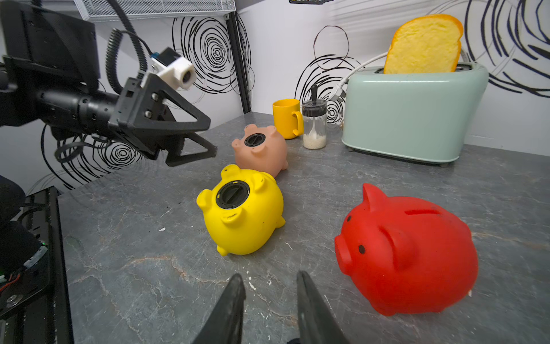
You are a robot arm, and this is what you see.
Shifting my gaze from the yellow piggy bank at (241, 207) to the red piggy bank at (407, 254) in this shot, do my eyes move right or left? Right.
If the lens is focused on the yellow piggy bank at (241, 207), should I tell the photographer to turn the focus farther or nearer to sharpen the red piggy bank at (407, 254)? Nearer.
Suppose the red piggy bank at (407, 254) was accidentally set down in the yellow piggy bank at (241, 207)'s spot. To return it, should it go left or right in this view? Right.
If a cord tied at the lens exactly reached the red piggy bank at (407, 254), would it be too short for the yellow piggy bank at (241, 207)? Yes.
